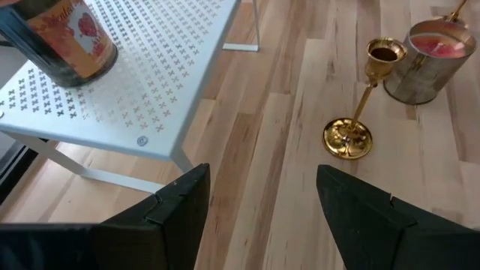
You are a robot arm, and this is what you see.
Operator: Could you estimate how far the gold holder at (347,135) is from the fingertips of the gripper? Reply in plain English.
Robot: roughly 0.268 metres
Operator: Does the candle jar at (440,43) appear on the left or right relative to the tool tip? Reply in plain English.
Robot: Right, I think.
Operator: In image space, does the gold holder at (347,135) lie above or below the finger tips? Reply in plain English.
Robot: The gold holder at (347,135) appears above the finger tips in the photo.
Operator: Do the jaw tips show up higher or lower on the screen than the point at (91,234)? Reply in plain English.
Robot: The jaw tips are higher in the image.
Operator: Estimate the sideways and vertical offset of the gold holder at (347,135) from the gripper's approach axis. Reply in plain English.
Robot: Move the gripper 0.137 metres to the right and 0.058 metres down.
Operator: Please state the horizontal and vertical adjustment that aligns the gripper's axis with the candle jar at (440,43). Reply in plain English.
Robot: To line the gripper up with the candle jar at (440,43) in its own frame, it should move 0.260 metres to the right and 0.063 metres up.
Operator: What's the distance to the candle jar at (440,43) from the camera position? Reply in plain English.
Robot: That's 0.328 metres.
